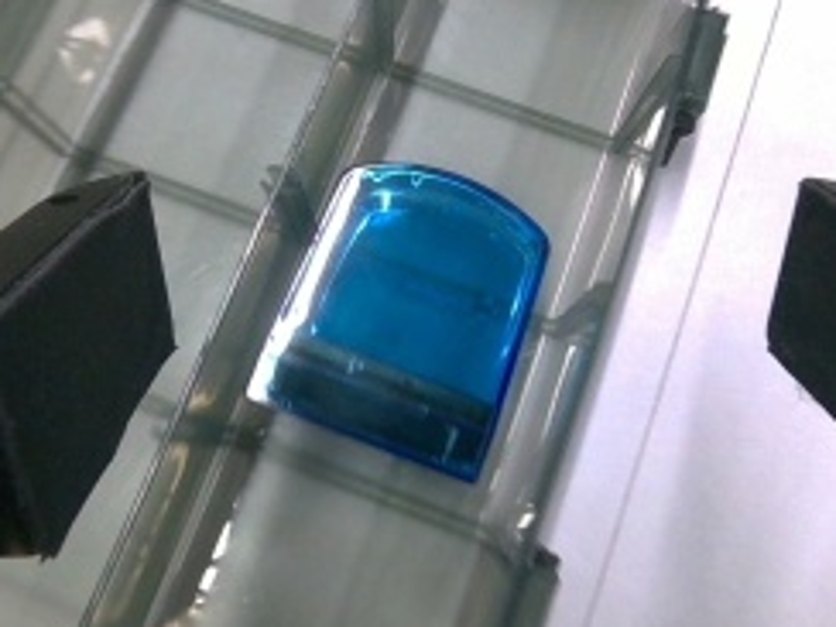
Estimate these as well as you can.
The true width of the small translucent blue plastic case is 1.9 inches.
